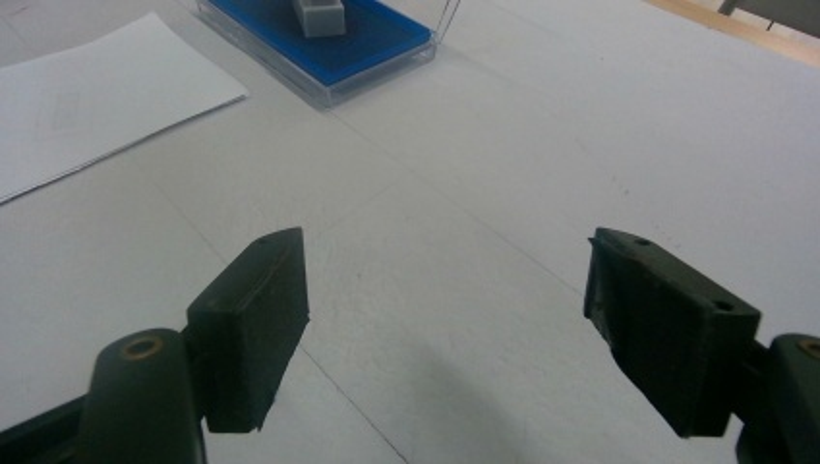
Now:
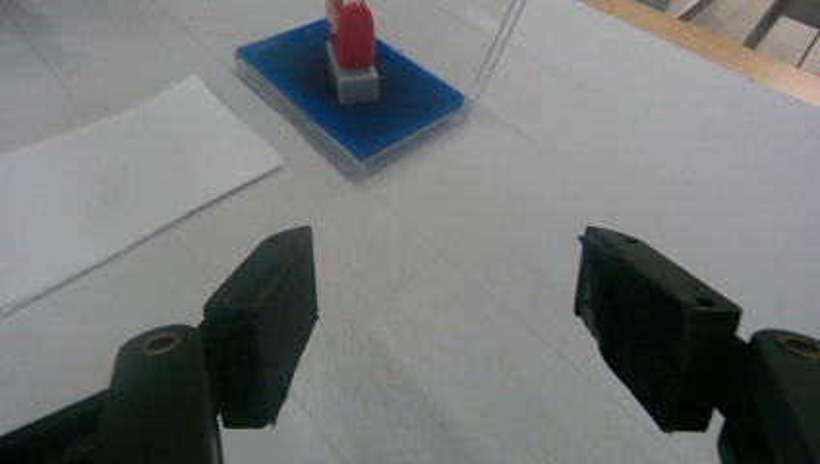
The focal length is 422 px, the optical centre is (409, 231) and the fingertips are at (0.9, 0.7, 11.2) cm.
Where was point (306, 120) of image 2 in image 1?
[270, 53]
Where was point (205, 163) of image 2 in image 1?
[165, 93]
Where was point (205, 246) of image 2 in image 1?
[165, 168]
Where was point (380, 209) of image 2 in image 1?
[348, 135]
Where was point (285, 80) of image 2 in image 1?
[249, 16]
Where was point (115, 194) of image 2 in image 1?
[65, 120]
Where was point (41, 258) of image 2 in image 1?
out of view
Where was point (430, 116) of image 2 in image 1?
[397, 49]
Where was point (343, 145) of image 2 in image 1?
[309, 73]
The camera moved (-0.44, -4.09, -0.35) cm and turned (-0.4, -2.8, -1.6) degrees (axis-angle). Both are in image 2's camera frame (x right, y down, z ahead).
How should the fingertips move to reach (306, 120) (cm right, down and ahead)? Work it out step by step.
In image 1: (270, 53)
Lens distortion: small
Corrected for the turn = (270, 53) rotated by (0.4, 2.8, 1.6) degrees = (297, 49)
Shift in y = 49 − 120 = -71 px
Pixels from centre = 49 − 231 = -182 px
Depth = (focal length × move down − pixels from centre × move ahead) ÷ shift = (422 × (-4.09) − (-182) × (-0.35)) ÷ (-71) = (-1725.98 − 63.7) ÷ (-71) = -1789.68 ÷ (-71) = 25.2 cm
Right of the camera = (x − centre x) × depth ÷ focal length = (306 − 409) × 25.2 ÷ 422 = -6.2 cm
Down from the camera = (y − centre y) × depth ÷ focal length = (120 − 231) × 25.2 ÷ 422 = -6.6 cm
From the fingertips = (right, down, depth) − fingertips = (-6.2, -6.6, 25.2) − (0.9, 0.7, 11.2) = (-7.1, -7.3, 14.0) cm
Would the fingertips close on that exact spot? no
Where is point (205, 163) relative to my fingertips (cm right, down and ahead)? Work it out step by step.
In image 1: (165, 93)
Lens distortion: small
Corrected for the turn = (165, 93) rotated by (0.4, 2.8, 1.6) degrees = (195, 87)
Shift in y = 87 − 163 = -76 px
Pixels from centre = 87 − 231 = -144 px
Depth = (focal length × move down − pixels from centre × move ahead) ÷ shift = (422 × (-4.09) − (-144) × (-0.35)) ÷ (-76) = (-1725.98 − 50.4) ÷ (-76) = -1776.38 ÷ (-76) = 23.4 cm
Right of the camera = (x − centre x) × depth ÷ focal length = (205 − 409) × 23.4 ÷ 422 = -11.3 cm
Down from the camera = (y − centre y) × depth ÷ focal length = (163 − 231) × 23.4 ÷ 422 = -3.8 cm
From the fingertips = (right, down, depth) − fingertips = (-11.3, -3.8, 23.4) − (0.9, 0.7, 11.2) = (-12.2, -4.5, 12.2) cm
Would the fingertips close on that exact spot? no
